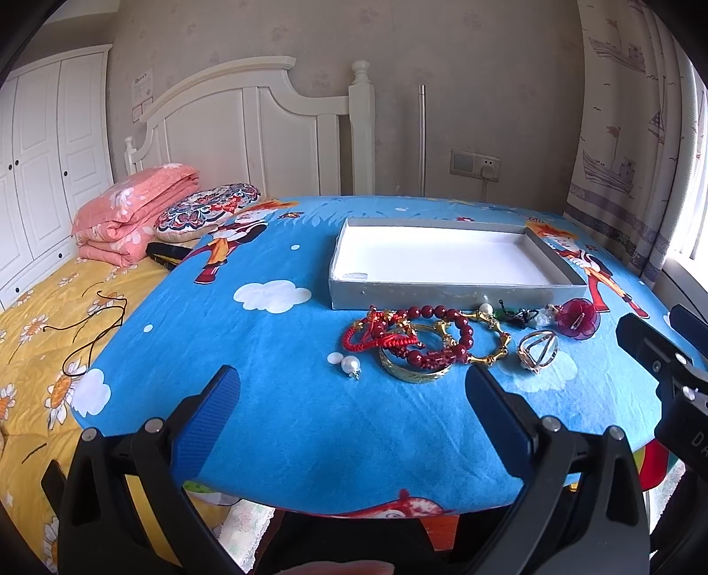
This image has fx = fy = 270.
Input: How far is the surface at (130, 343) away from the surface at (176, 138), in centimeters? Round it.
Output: 128
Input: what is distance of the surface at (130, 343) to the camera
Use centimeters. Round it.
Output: 22
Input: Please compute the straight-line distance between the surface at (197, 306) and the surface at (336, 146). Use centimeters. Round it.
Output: 79
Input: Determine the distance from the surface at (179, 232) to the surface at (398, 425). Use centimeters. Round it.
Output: 75
